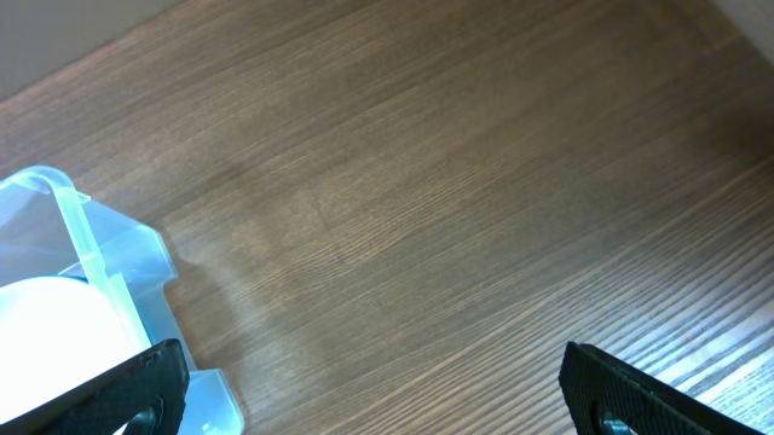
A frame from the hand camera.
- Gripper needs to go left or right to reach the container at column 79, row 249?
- Going by the photo, left.
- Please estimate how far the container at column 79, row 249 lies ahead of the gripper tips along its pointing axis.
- Close to 16.5 cm.
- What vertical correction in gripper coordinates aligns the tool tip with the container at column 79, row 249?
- Move the gripper 6.4 cm down.
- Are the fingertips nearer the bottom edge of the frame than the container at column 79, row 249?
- Yes.
